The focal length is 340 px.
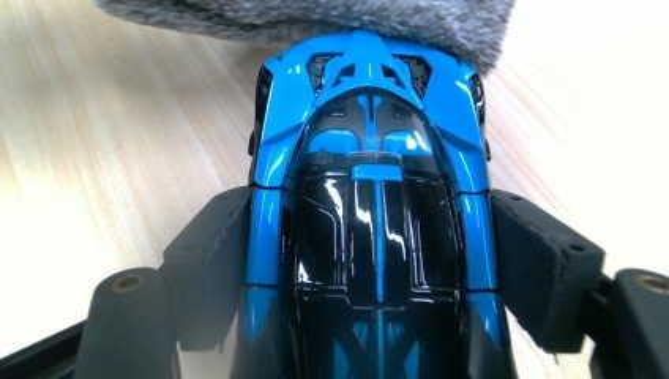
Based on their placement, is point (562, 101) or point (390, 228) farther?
point (562, 101)

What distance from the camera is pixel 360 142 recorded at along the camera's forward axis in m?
0.083

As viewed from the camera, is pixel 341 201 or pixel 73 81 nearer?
pixel 341 201

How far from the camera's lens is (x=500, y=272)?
0.259 feet

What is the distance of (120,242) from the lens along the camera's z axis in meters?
0.151

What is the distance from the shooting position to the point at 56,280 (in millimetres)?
144

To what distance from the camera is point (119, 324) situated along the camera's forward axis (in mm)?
50

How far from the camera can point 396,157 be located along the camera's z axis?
0.268 ft

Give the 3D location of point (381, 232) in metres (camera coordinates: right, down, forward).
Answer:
(0.010, 0.010, 0.076)

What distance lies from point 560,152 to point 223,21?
0.555ft

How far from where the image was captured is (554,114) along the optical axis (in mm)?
182

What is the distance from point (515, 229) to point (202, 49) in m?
0.189

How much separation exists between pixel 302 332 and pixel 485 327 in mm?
39

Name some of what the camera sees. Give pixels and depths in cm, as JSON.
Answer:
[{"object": "car", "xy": [371, 207], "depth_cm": 7.7}, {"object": "cloth", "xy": [316, 21], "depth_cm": 11.6}]

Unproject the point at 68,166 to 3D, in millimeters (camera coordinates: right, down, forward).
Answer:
(-129, -11, 165)

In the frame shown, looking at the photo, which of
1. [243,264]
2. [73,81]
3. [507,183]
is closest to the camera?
[243,264]

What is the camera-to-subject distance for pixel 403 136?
0.084 meters
